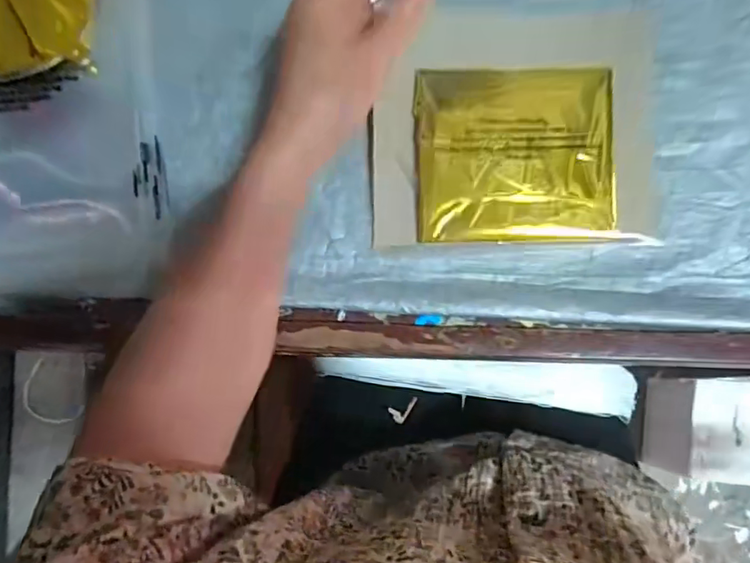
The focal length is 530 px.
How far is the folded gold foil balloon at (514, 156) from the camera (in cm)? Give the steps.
Edge pixels: (414, 156), (613, 156)
True size ≈ 13.6 cm
Apparent size = 613 - 414 = 199 px
Depth = focal length × true size / apparent size = 530 × 13.6 / 199 = 36.2 cm
